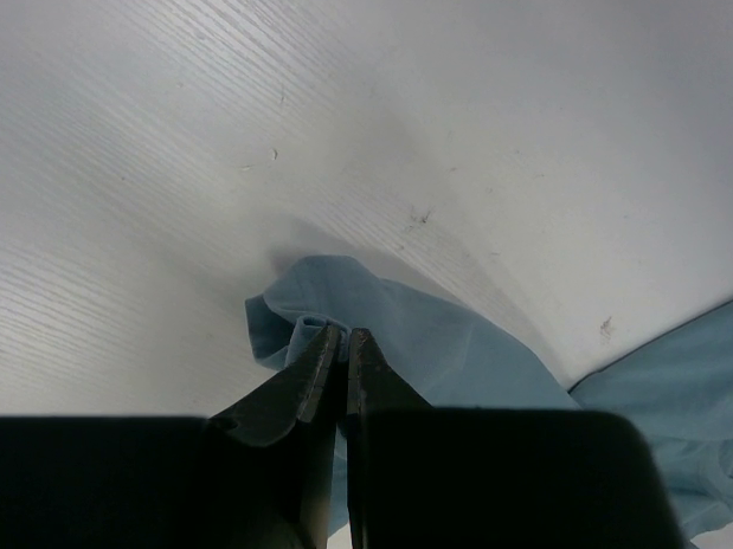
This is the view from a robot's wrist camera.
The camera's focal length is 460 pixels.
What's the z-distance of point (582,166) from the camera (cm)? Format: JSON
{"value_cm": 31.0}
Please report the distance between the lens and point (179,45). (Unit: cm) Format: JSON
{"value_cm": 21.0}
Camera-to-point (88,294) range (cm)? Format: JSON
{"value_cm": 22.5}
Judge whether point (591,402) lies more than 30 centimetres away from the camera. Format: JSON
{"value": true}
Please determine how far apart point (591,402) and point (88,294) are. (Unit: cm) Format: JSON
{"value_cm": 36.9}
